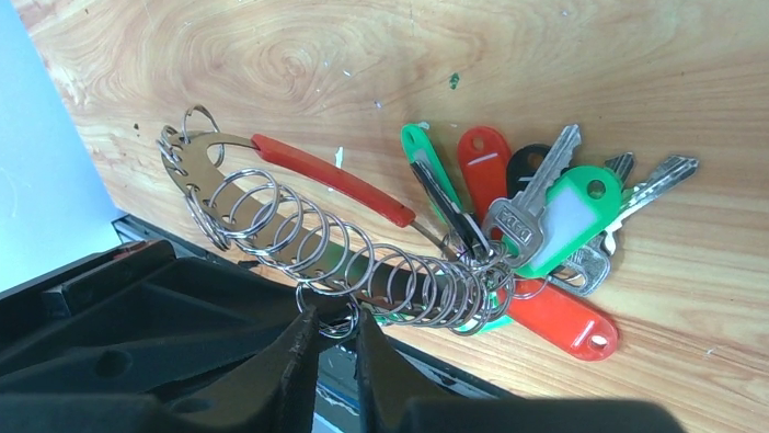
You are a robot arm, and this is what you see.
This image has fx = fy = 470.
<question>What is the depth gap between the gripper fingertips and the key at (675,170), along the approach direction only? Tell me briefly.</question>
<answer>Close to 25 millimetres.</answer>
<question>Please say if the green tag at (584,194) is on the left or right of the tool. Tell me briefly.</question>
<answer>Right, as far as I can tell.</answer>
<question>Is the key at (675,170) to the gripper's left or to its right? Tell me briefly.</question>
<answer>Looks like right.</answer>
<question>Teleop check — nudging the hand 49 millimetres forward, would it still be short of the green tag at (584,194)?</question>
<answer>no</answer>
